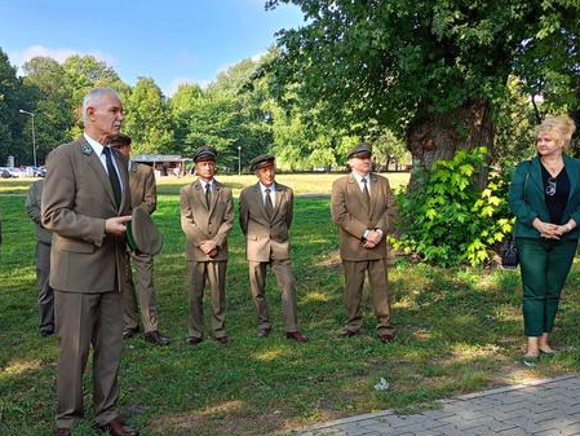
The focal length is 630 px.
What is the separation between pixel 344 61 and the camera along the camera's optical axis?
33.4 feet

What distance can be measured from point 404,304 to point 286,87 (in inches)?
192

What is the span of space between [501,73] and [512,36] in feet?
2.16

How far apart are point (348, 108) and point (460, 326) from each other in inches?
239

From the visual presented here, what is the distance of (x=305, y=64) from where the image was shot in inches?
432

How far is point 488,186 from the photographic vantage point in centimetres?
1098

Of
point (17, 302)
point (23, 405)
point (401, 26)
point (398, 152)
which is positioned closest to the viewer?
point (23, 405)

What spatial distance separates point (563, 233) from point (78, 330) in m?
4.44

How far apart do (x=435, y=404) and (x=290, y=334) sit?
2346mm

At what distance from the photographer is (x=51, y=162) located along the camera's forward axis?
13.9 feet

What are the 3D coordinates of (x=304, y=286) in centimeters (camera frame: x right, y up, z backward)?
(22, -109, -1008)

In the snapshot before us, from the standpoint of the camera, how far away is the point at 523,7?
32.1 feet

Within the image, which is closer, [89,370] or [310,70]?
[89,370]

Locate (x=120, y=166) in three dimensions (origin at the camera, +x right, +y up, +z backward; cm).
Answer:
(-122, 37, -451)

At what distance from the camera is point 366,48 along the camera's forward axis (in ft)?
32.3

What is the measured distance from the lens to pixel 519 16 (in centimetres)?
970

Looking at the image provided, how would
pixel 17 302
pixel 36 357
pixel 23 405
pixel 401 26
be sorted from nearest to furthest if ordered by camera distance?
pixel 23 405, pixel 36 357, pixel 17 302, pixel 401 26

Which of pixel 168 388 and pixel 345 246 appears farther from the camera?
pixel 345 246

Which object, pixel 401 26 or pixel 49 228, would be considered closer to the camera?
pixel 49 228

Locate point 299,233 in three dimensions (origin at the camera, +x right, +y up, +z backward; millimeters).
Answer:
(225, -416, -16699)

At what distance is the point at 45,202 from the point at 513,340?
17.1 ft

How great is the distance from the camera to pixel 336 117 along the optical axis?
1258 centimetres

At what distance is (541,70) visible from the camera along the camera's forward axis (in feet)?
32.8
